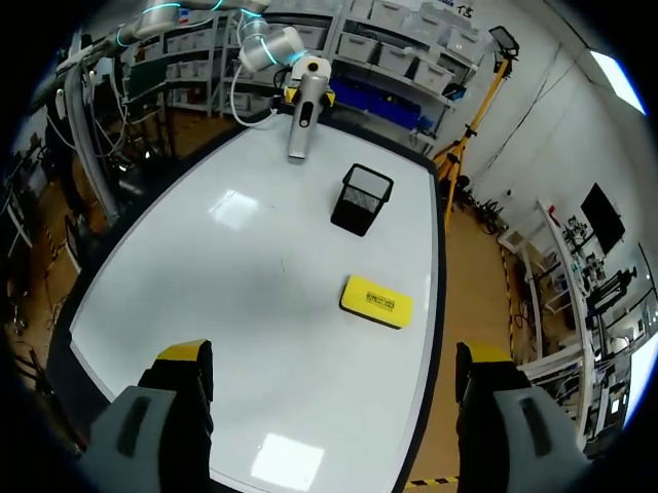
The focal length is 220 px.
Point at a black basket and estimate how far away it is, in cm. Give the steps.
Pixel: (355, 218)
Edges: (347, 229), (374, 171)
Apparent size = √((374 - 347)² + (229 - 171)²) = 64 px
Physical size ≈ 11.8 cm
Distance from the camera = focal length × physical size / apparent size = 220 × 11.8 / 64 = 40.6 cm
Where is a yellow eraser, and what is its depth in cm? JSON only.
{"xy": [373, 302], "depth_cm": 30.3}
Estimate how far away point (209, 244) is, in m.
0.314
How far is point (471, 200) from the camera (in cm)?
217.1
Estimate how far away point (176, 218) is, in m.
0.321
